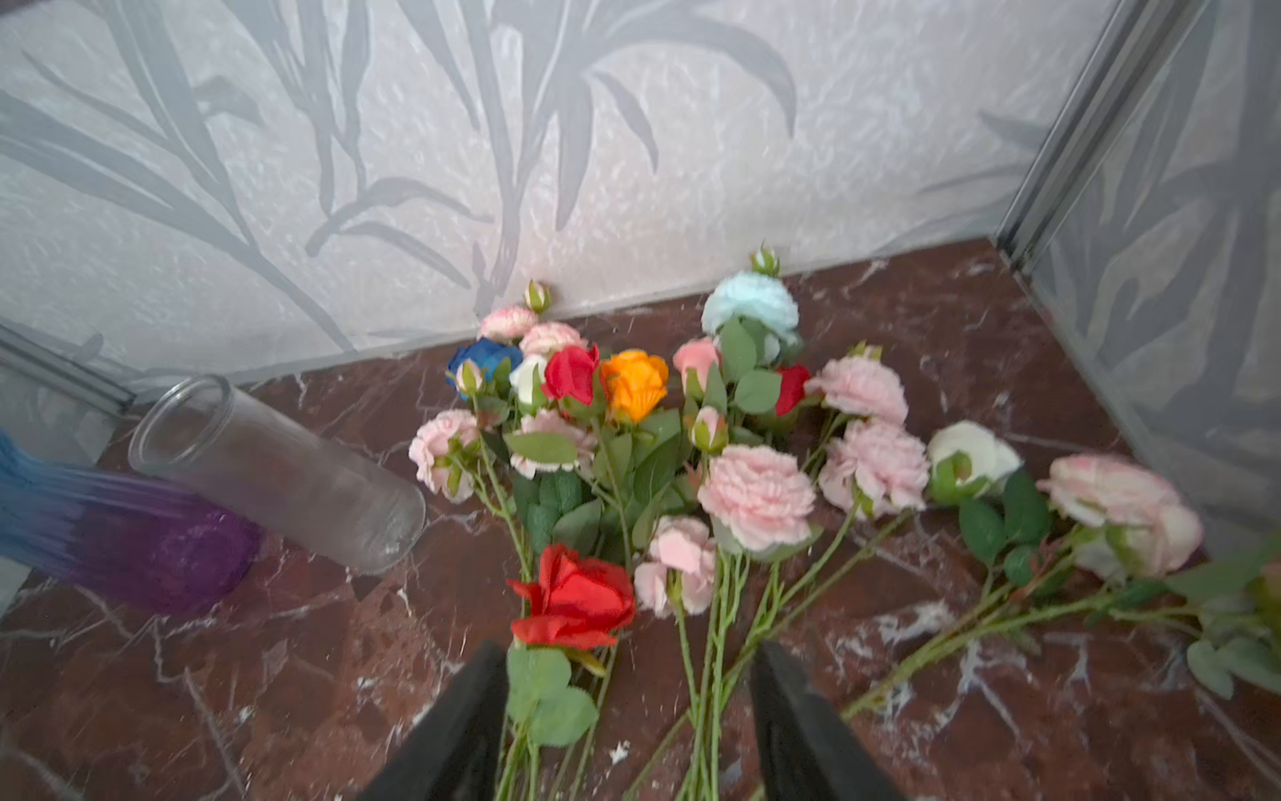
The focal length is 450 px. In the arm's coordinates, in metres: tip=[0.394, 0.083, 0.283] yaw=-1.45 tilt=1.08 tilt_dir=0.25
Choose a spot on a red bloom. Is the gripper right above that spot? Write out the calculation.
Red bloom: at (794, 376)
Spot straight below the gripper: (713, 706)
Gap right in the picture: about 0.095 m
Gap up in the picture: about 0.218 m
Picture right, in the arm's axes = (cos(yaw), sin(yaw)) = (cos(-1.45), sin(-1.45)) = (0.121, -0.993)
Picture up, in the arm's axes = (-sin(yaw), cos(yaw)) = (0.993, 0.121)
Move = gap right * picture right + gap up * picture up = 0.095 * (0.121, -0.993) + 0.218 * (0.993, 0.121) = (0.228, -0.068) m
Goal = tip + move = (0.394, 0.083) + (0.228, -0.068) = (0.622, 0.015) m
Distance to move = sqrt(0.228^2 + (-0.068)^2) = 0.238 m
Lined up (within 0.02 m)? 0.238 >= 0.02, so no
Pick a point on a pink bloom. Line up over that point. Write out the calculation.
Pink bloom: at (758, 493)
Spot straight below the gripper: (713, 706)
Gap right in the picture: about 0.046 m
Gap up in the picture: about 0.102 m
Picture right, in the arm's axes = (cos(yaw), sin(yaw)) = (cos(-1.45), sin(-1.45)) = (0.121, -0.993)
Picture up, in the arm's axes = (-sin(yaw), cos(yaw)) = (0.993, 0.121)
Move = gap right * picture right + gap up * picture up = 0.046 * (0.121, -0.993) + 0.102 * (0.993, 0.121) = (0.107, -0.033) m
Goal = tip + move = (0.394, 0.083) + (0.107, -0.033) = (0.501, 0.050) m
Distance to move = sqrt(0.107^2 + (-0.033)^2) = 0.112 m
Lined up to begin with (within 0.02 m)? 0.112 >= 0.02, so no
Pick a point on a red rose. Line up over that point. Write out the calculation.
Red rose: at (571, 368)
Spot straight below the gripper: (713, 706)
Gap right in the picture: about -0.080 m
Gap up in the picture: about 0.213 m
Picture right, in the arm's axes = (cos(yaw), sin(yaw)) = (cos(-1.45), sin(-1.45)) = (0.121, -0.993)
Picture up, in the arm's axes = (-sin(yaw), cos(yaw)) = (0.993, 0.121)
Move = gap right * picture right + gap up * picture up = -0.080 * (0.121, -0.993) + 0.213 * (0.993, 0.121) = (0.202, 0.105) m
Goal = tip + move = (0.394, 0.083) + (0.202, 0.105) = (0.596, 0.188) m
Distance to move = sqrt(0.202^2 + 0.105^2) = 0.228 m
Lined up to begin with (within 0.02 m)? 0.228 >= 0.02, so no
